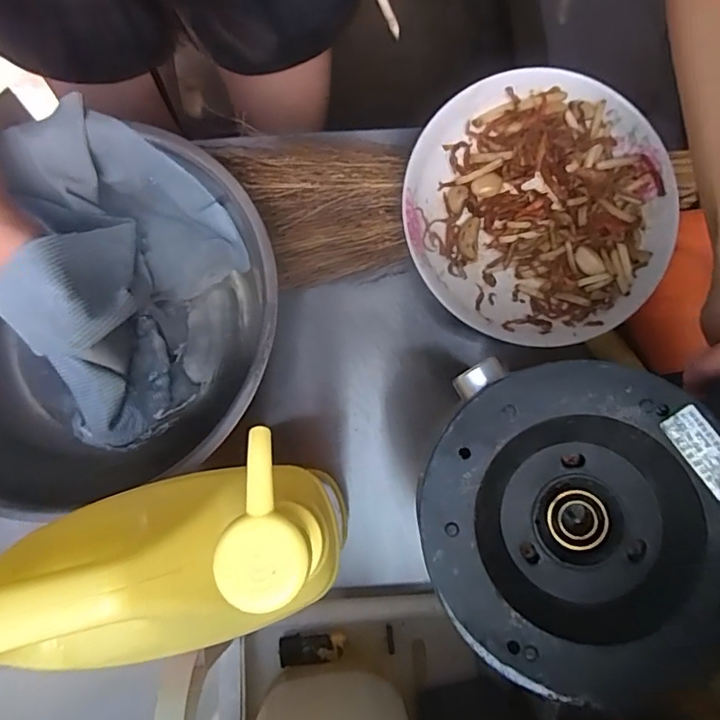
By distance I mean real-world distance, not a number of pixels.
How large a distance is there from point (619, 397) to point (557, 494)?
0.160 feet

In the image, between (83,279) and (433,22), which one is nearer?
(83,279)

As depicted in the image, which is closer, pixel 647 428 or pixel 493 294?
pixel 647 428

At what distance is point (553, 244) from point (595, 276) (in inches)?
1.47

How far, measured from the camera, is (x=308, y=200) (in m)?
0.400

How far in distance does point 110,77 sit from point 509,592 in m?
0.543

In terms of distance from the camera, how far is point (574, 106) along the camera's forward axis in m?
0.383

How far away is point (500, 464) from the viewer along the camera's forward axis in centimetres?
22.9

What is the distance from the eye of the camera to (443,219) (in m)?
0.395

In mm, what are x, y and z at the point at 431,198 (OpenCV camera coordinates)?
(51, -117, 390)

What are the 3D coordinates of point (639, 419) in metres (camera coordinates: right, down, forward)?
(0.111, 0.023, 0.222)

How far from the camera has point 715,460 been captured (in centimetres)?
21.6

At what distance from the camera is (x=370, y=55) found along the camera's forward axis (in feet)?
4.463

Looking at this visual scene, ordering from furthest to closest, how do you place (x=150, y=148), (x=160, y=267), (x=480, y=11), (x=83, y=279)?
(x=480, y=11)
(x=160, y=267)
(x=150, y=148)
(x=83, y=279)

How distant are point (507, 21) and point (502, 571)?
147.6 centimetres

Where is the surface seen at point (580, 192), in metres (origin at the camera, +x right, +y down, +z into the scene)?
(0.161, -0.123, 0.397)

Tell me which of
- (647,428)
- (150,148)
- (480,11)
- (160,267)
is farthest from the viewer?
(480,11)

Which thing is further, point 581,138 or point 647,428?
point 581,138

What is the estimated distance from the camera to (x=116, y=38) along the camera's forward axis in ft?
1.559

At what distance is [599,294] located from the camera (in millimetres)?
392

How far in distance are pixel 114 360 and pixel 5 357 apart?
0.414 ft

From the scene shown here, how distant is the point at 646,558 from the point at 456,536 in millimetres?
78

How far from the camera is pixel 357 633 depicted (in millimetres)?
388
